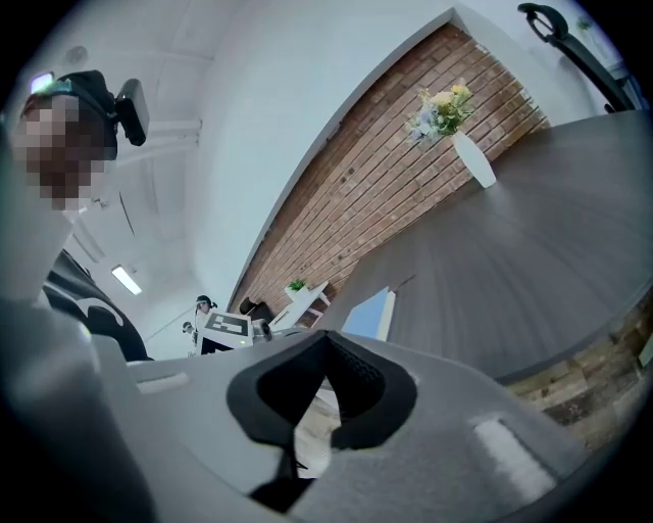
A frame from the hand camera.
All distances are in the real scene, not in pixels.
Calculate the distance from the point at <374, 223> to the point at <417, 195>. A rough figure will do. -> 278 mm
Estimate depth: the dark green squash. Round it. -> no dark green squash visible
